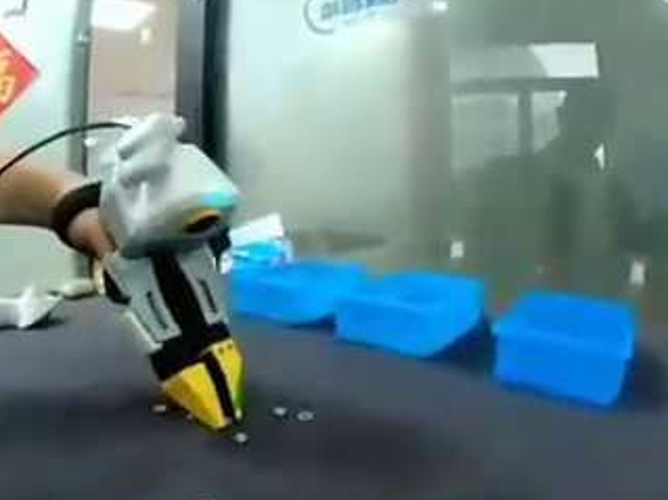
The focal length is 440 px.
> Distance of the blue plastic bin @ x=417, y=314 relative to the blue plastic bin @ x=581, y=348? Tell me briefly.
Estimated: 15.5 centimeters.
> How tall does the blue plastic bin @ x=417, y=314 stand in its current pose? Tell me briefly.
Its top is 5.1 centimeters up.
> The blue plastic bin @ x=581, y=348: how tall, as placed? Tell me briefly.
It stands 5.0 centimeters high.
